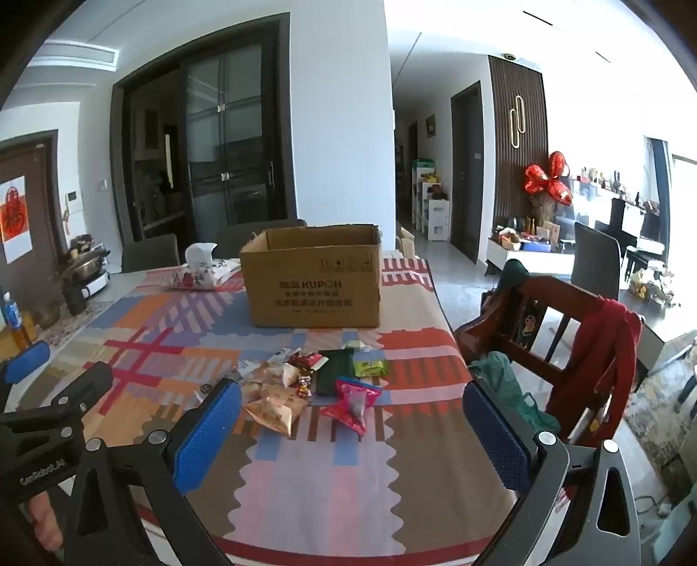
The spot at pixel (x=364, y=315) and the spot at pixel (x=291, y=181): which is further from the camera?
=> the spot at pixel (x=291, y=181)
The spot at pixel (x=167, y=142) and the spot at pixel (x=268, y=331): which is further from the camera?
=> the spot at pixel (x=167, y=142)
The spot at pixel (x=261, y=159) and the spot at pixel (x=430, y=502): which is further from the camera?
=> the spot at pixel (x=261, y=159)
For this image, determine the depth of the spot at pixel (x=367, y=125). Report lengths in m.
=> 1.3 m
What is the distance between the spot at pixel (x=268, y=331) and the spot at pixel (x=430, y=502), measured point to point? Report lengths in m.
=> 0.4 m
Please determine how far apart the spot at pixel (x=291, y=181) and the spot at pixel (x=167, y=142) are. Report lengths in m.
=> 2.9 m
